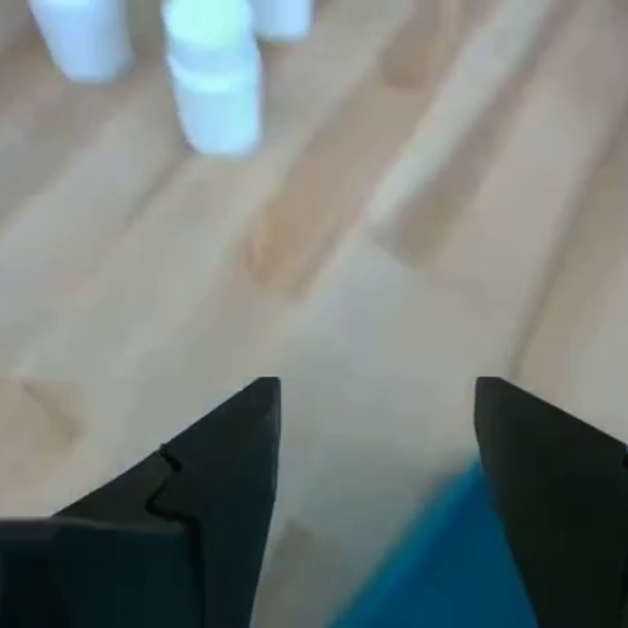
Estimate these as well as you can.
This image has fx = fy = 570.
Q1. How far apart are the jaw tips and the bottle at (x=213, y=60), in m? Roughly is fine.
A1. 0.18 m

